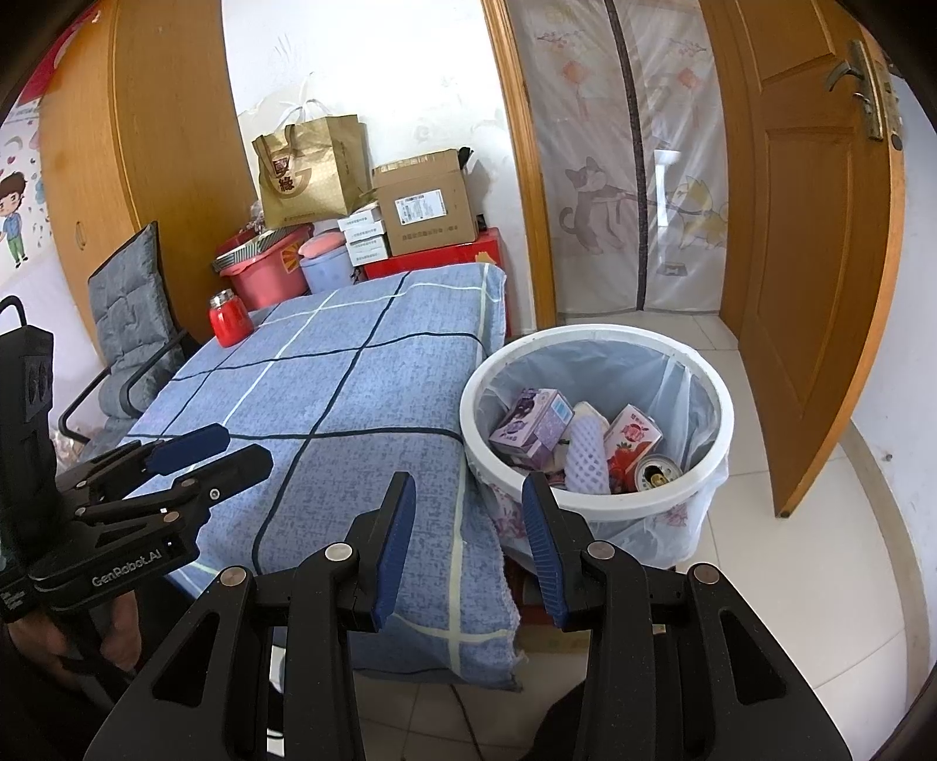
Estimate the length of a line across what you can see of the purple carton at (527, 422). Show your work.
Physical size ~ 5.8 cm
Opposite edges: (510, 410), (556, 444)
Apparent size = sqrt((556 - 510)**2 + (444 - 410)**2) = 57 px
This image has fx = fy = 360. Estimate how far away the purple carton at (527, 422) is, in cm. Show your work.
Distance = focal length * physical size / apparent size = 360 * 5.8 / 57 = 36.6 cm
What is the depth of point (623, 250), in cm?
126.1
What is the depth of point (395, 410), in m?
0.322
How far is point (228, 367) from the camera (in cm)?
51.0
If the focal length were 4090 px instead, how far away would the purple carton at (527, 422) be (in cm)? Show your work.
Distance = focal length * physical size / apparent size = 4090 * 5.8 / 57 = 416.2 cm
